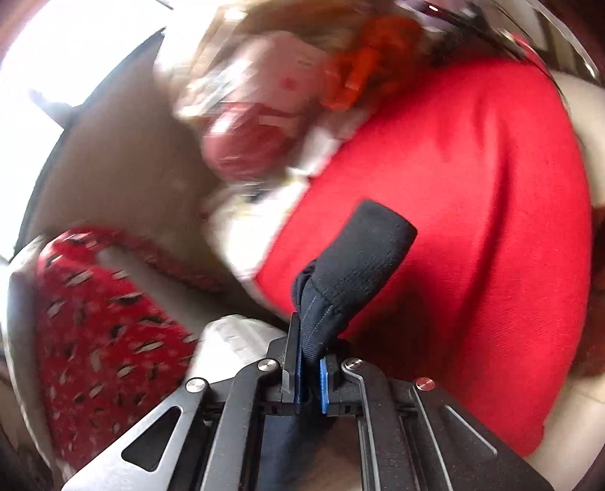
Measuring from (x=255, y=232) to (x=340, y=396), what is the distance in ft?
0.956

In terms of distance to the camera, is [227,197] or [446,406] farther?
[227,197]

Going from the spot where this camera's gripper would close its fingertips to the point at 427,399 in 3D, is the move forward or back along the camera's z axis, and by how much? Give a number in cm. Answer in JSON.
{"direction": "back", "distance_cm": 7.4}

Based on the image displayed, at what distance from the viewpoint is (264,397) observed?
6.5cm

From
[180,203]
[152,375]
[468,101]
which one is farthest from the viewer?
[180,203]

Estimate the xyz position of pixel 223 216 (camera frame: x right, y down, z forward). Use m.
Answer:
(-0.161, -0.081, 0.423)

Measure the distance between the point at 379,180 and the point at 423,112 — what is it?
0.096 m

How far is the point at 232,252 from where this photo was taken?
360 mm

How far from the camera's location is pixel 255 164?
13.75 inches

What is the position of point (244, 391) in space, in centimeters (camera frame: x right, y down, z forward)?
(-1.9, 4.1, 6.2)

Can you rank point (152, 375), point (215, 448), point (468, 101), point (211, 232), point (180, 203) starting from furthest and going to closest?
1. point (180, 203)
2. point (211, 232)
3. point (152, 375)
4. point (468, 101)
5. point (215, 448)

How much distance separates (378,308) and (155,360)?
39.3 centimetres

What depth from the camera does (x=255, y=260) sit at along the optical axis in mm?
312

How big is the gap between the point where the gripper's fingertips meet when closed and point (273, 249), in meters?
0.175

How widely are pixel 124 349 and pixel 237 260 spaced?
0.883ft

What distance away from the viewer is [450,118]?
0.523 ft

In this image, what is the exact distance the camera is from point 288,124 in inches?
12.33

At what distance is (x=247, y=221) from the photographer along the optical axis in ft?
1.169

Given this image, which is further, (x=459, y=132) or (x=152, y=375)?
(x=152, y=375)

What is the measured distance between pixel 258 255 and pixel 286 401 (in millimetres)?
257

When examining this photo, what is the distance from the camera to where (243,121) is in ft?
0.974

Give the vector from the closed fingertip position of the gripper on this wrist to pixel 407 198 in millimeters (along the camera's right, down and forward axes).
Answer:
(87, -89, 57)

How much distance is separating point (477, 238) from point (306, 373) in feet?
0.435

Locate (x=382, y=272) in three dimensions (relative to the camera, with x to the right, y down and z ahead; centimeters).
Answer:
(2.8, 0.5, 8.4)

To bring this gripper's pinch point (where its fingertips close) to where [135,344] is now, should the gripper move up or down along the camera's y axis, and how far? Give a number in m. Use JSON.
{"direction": "down", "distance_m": 0.113}

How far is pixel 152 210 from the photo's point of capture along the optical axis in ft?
1.593

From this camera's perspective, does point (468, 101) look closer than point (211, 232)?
Yes
